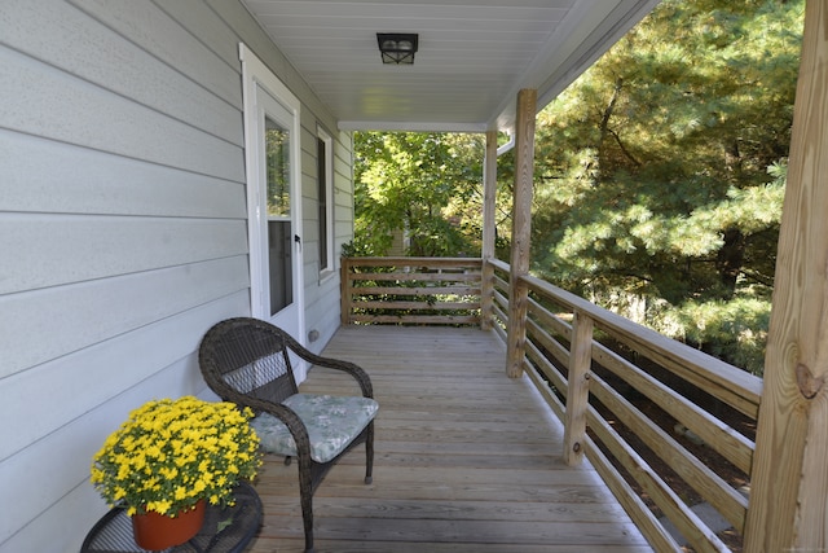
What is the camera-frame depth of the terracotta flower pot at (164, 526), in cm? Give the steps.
Edge pixels: (133, 533), (204, 519)
Physical span across the view ~ 16.8 cm
Span in the image = sqrt((204 - 133)**2 + (533 - 519)**2) = 72 px
Focal length ~ 470 px
Depth = focal length * physical span / span in the image = 470 * 16.8 / 72 = 109.7 cm
